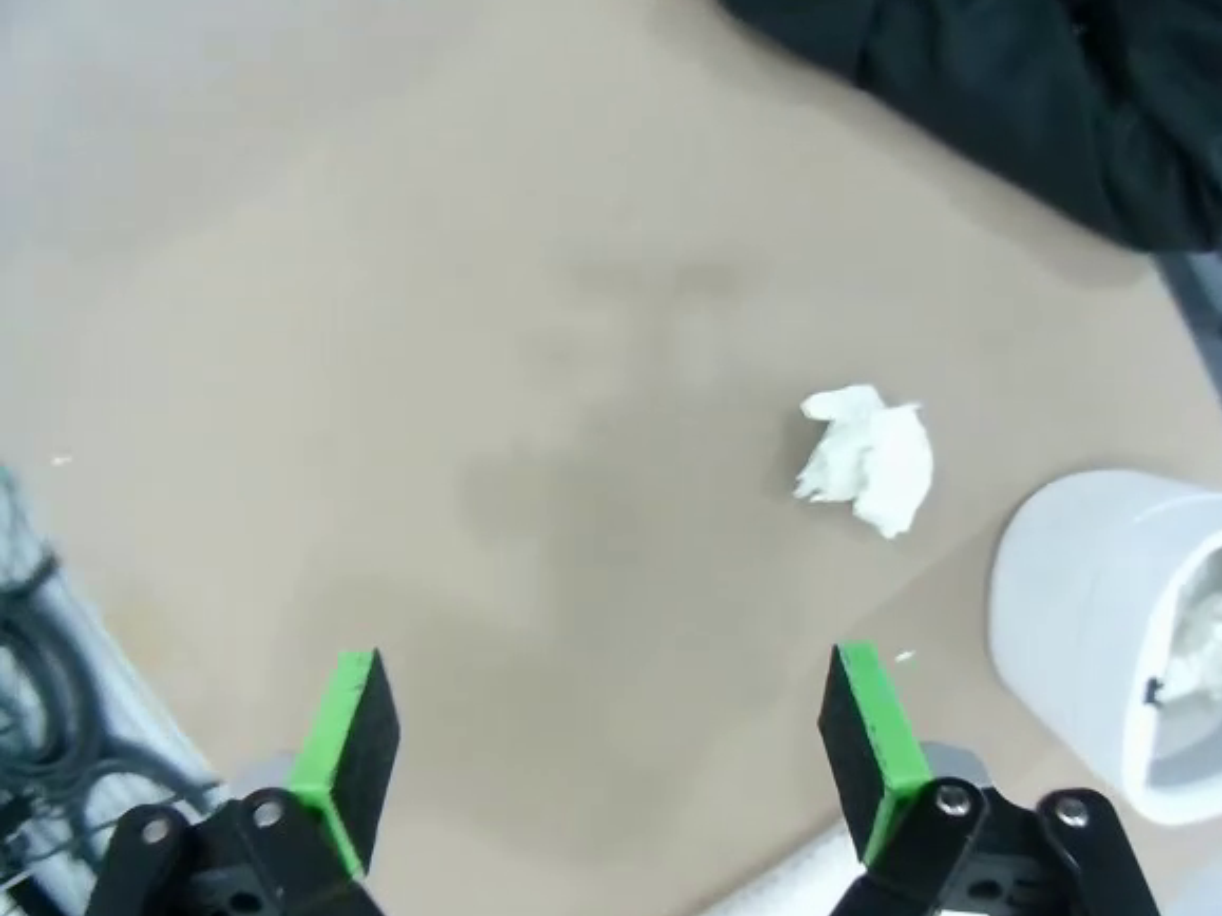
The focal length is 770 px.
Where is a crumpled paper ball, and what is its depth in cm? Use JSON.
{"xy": [866, 461], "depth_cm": 35.5}
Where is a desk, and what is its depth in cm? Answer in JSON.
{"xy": [425, 340], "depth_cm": 34.0}
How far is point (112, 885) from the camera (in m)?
0.066
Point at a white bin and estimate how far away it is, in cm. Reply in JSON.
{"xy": [1098, 596], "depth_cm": 27.5}
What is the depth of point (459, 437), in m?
0.348
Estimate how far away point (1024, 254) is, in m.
0.346
